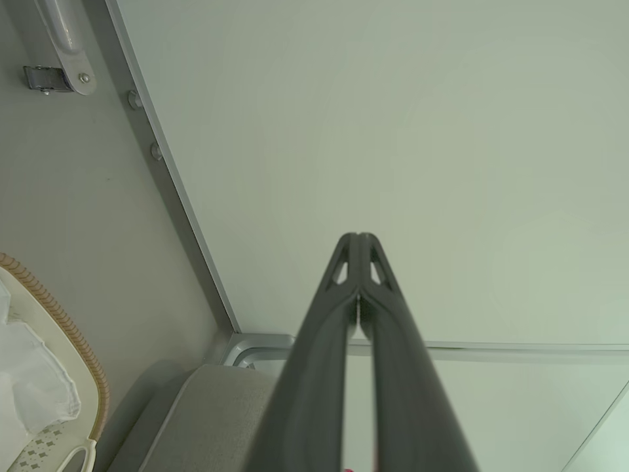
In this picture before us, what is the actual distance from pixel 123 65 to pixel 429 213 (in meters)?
0.647

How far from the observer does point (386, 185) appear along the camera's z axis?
60.2cm

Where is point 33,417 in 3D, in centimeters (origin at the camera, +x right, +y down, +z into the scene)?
(-34.2, 22.1, 40.9)

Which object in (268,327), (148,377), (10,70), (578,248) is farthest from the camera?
(268,327)

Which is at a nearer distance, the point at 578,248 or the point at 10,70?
the point at 10,70

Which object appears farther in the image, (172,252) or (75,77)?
(172,252)

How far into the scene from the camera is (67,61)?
450 millimetres

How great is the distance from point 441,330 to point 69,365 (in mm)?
748

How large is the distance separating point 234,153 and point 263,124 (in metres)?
0.089

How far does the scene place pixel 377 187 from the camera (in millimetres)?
608

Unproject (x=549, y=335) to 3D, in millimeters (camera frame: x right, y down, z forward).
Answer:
(596, 256, 748)

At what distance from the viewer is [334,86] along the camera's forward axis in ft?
1.708

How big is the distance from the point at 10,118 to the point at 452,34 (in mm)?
633

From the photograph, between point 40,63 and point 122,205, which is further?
point 122,205

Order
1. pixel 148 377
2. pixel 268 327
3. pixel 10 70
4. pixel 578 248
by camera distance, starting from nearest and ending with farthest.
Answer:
pixel 10 70 < pixel 578 248 < pixel 148 377 < pixel 268 327

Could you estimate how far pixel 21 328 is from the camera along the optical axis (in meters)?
0.369

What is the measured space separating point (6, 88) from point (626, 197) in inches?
38.83

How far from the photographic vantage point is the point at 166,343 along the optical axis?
755mm

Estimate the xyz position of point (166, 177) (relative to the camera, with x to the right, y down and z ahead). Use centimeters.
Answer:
(-33.1, -13.4, 75.3)

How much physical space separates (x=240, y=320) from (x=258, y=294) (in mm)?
129

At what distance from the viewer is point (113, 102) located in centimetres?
61.3

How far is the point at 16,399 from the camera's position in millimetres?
395

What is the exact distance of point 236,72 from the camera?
54.0cm
